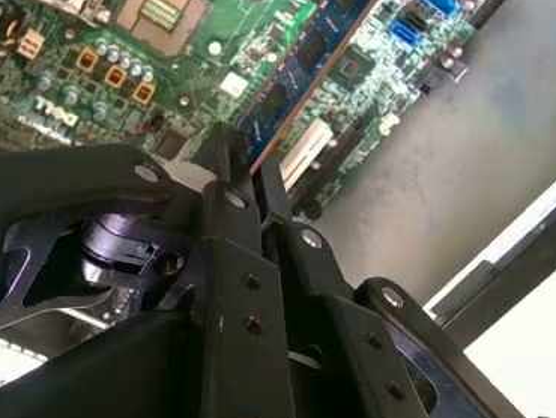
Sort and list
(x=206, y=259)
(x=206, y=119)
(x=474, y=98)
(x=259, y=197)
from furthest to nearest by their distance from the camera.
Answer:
(x=206, y=119), (x=474, y=98), (x=259, y=197), (x=206, y=259)

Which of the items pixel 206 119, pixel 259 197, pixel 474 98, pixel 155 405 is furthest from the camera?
pixel 206 119

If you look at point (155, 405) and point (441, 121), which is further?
point (441, 121)

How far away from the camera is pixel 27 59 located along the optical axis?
319 millimetres

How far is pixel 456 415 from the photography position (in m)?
0.103

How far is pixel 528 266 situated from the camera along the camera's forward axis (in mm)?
243

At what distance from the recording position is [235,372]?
7.3 centimetres

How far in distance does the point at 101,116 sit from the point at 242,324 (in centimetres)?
28.1

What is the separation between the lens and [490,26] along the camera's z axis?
34.5 centimetres

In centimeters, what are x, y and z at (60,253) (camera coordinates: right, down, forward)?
(-3.8, 0.8, 10.2)

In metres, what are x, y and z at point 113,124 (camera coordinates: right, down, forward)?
(-0.099, -0.051, 0.349)

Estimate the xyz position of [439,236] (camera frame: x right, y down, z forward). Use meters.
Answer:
(0.080, 0.014, 0.307)

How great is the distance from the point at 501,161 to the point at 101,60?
217 mm

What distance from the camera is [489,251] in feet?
0.798

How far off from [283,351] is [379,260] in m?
0.262

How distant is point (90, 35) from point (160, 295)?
24.9cm

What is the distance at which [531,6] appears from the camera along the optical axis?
0.325 meters

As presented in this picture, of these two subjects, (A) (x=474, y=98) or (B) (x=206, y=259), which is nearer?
(B) (x=206, y=259)

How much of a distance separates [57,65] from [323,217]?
19.5 cm

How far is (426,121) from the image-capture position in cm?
35.8

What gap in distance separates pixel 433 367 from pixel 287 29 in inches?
10.30

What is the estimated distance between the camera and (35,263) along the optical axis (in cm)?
9.1

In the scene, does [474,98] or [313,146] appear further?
[313,146]
